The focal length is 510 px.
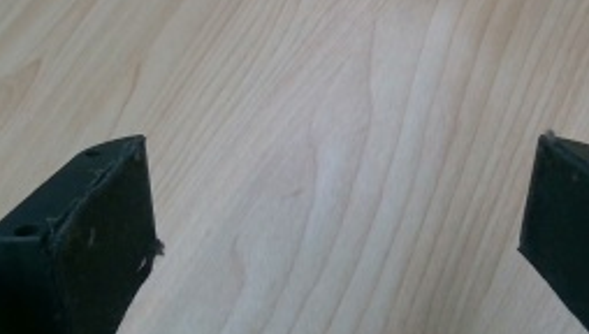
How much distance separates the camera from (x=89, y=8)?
0.905 ft

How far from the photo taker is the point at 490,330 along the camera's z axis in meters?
0.151

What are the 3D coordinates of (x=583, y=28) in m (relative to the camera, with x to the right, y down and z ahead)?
(0.108, -0.052, 0.187)

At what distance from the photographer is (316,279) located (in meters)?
0.173

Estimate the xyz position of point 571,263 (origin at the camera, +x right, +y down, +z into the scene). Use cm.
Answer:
(4.9, 1.7, 8.8)

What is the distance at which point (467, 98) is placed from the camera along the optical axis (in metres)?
0.187

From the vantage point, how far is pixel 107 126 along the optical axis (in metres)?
0.232

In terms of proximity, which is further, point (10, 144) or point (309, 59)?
point (10, 144)

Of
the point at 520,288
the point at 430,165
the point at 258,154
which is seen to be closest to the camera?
the point at 520,288

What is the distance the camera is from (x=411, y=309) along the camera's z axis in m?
0.160

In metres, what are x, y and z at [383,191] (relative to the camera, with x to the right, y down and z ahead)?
(0.032, 0.009, 0.180)

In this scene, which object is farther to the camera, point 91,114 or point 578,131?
point 91,114

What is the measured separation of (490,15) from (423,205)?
8.6 cm

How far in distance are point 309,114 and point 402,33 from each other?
0.052 metres

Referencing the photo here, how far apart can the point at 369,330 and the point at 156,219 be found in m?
0.095

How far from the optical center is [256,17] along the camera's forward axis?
237 millimetres

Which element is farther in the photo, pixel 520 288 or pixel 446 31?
pixel 446 31

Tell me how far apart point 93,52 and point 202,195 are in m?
0.112

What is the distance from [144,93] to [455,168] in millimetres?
143

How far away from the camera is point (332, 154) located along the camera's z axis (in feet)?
0.633

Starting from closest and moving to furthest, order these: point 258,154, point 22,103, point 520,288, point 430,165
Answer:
point 520,288
point 430,165
point 258,154
point 22,103

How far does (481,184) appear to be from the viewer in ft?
0.562

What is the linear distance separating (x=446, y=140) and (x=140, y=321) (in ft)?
0.427
